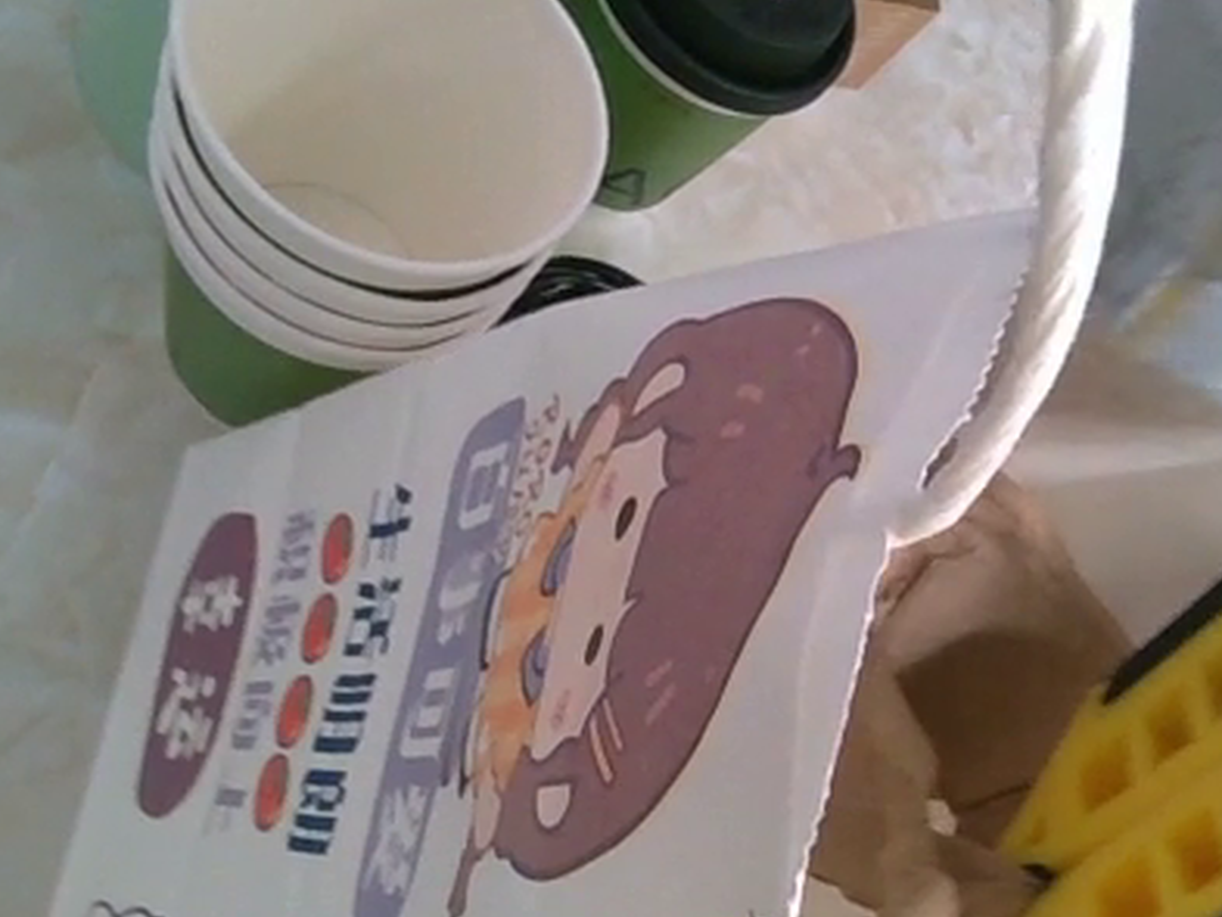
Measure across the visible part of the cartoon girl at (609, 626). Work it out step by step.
True size ≈ 8.8 cm
Edges: (448, 905), (797, 303)
Size in the image = sqrt((797 - 448)^2 + (905 - 303)^2) = 696 px
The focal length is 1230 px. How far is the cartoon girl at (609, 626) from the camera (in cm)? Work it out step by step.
Distance from the camera = focal length * true size / size in the image = 1230 * 8.8 / 696 = 15.6 cm
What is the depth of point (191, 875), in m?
0.232
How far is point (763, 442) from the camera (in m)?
0.134
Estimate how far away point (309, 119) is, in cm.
30.6
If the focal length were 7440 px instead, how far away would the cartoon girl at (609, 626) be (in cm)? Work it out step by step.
Distance from the camera = focal length * true size / size in the image = 7440 * 8.8 / 696 = 94.1 cm
